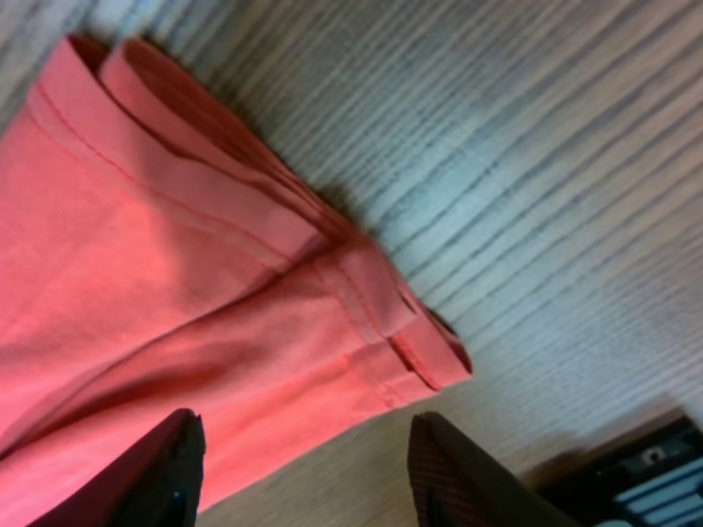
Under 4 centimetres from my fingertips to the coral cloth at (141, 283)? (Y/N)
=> N
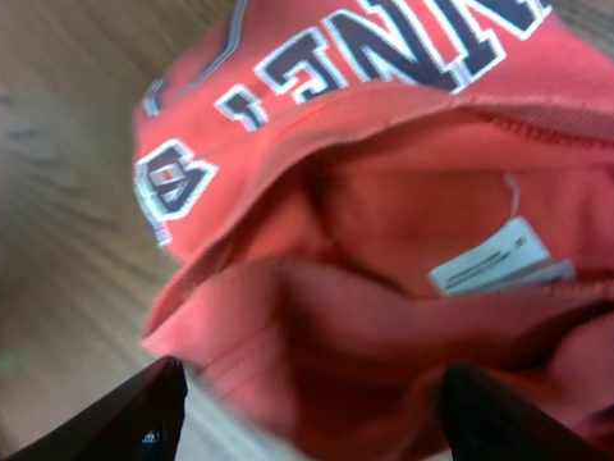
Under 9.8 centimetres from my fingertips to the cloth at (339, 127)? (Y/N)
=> Y
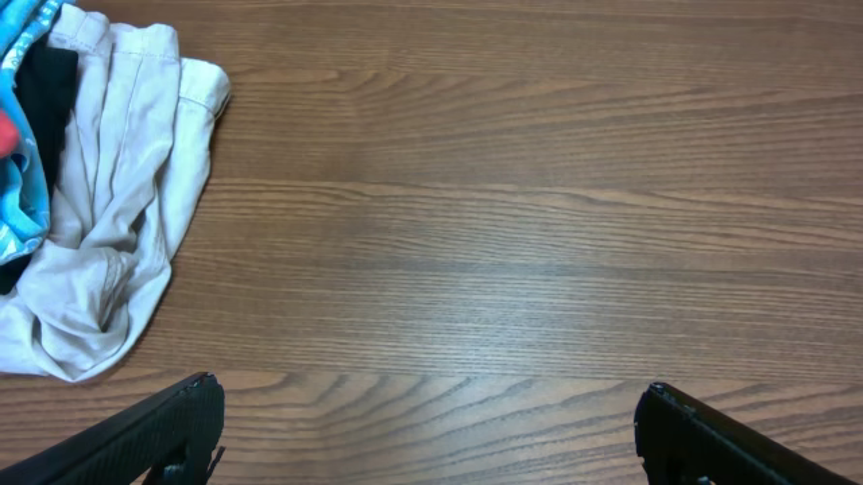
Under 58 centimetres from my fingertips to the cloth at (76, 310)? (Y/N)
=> Y
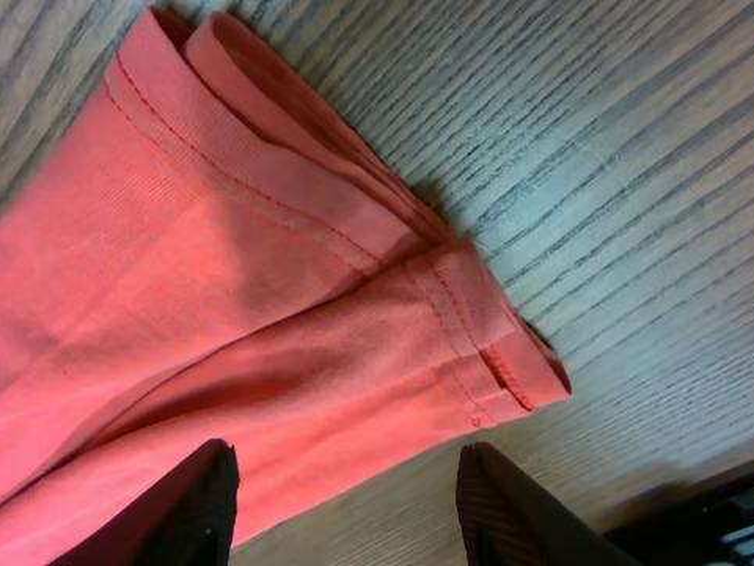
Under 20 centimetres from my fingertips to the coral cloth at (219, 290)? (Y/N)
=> Y
